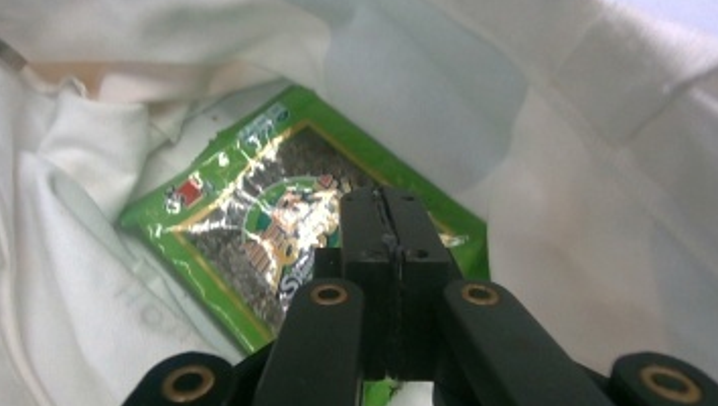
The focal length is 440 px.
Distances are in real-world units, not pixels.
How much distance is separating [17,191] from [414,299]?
0.584 feet

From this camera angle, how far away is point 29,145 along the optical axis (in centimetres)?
20.2

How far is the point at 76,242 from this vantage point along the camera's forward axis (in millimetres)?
166

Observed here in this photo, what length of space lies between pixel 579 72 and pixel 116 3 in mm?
185

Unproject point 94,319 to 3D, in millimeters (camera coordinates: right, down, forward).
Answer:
(-96, 42, 156)

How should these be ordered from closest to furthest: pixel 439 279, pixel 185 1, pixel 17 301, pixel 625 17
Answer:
pixel 439 279 < pixel 625 17 < pixel 17 301 < pixel 185 1

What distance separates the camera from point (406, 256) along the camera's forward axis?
2.99 inches

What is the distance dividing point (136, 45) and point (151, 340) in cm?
13.5

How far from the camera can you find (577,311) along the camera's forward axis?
144 millimetres

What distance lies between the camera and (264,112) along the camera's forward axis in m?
0.223

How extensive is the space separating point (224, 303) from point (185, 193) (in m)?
0.057

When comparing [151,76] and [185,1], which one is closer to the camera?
[185,1]

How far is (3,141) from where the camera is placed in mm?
182

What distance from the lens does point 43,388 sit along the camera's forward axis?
0.486 ft

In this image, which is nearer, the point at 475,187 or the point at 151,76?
the point at 475,187

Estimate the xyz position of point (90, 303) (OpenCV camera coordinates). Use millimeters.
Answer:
(-99, 37, 157)

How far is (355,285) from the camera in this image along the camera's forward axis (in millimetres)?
71

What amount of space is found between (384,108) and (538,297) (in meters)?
0.097

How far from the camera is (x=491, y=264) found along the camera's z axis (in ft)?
0.588

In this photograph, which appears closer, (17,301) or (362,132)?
(17,301)

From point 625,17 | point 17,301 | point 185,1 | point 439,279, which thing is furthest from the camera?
point 185,1

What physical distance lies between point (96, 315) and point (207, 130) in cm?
12.2

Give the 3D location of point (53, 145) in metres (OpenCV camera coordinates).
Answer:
(-0.144, -0.027, 0.200)
